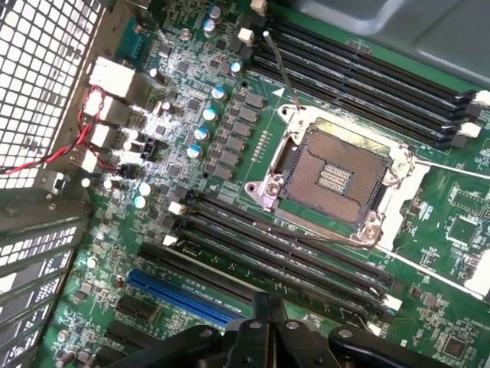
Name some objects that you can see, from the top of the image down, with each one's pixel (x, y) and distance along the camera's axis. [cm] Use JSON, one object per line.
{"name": "cylindrical capacitor", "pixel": [216, 14], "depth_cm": 19.3}
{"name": "cylindrical capacitor", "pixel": [210, 28], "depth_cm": 19.5}
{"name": "cylindrical capacitor", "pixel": [236, 67], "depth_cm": 19.4}
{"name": "cylindrical capacitor", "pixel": [155, 73], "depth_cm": 19.4}
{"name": "black PCIe slot", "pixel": [400, 76], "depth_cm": 19.2}
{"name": "cylindrical capacitor", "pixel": [218, 93], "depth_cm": 19.5}
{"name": "cylindrical capacitor", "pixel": [210, 114], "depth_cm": 19.6}
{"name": "cylindrical capacitor", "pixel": [201, 133], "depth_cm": 19.7}
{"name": "cylindrical capacitor", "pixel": [128, 146], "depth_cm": 19.7}
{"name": "cylindrical capacitor", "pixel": [194, 151], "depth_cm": 19.7}
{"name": "cylindrical capacitor", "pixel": [108, 184], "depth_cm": 19.8}
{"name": "green motherboard", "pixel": [445, 225], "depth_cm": 19.9}
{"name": "black PCIe slot", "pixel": [151, 253], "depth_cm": 20.0}
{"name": "blue PCIe slot", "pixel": [138, 279], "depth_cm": 20.1}
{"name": "black PCIe slot", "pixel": [369, 287], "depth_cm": 19.8}
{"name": "black RAM slot", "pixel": [129, 305], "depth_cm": 20.3}
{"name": "black PCIe slot", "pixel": [357, 312], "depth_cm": 19.9}
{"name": "black RAM slot", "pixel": [116, 330], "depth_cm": 20.5}

